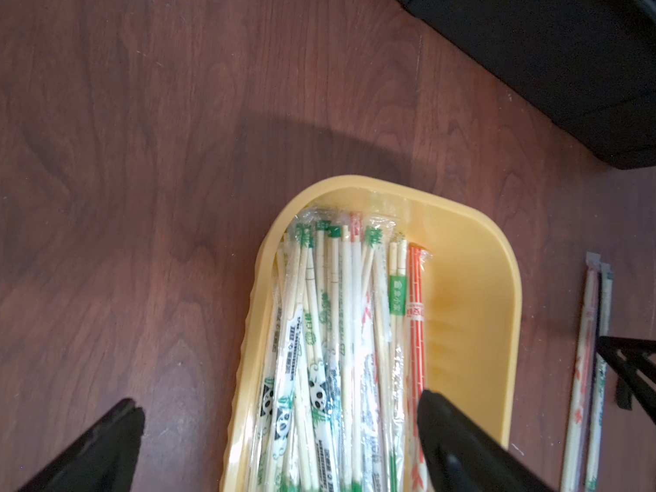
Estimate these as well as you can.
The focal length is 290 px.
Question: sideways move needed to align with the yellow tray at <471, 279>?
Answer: right by 12.7 cm

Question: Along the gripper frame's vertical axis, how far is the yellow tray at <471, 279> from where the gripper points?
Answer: down by 2.8 cm

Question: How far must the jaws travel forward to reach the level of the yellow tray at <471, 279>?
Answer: 10.3 cm

